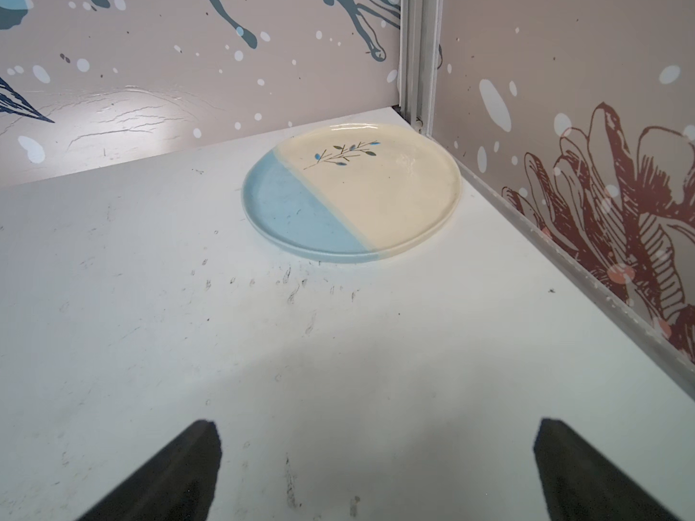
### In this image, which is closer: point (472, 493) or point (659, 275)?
Point (472, 493), it seems.

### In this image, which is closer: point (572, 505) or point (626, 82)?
Point (572, 505), it seems.

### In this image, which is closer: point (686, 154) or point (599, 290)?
Point (686, 154), it seems.

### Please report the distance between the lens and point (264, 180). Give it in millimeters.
The depth is 334 millimeters.

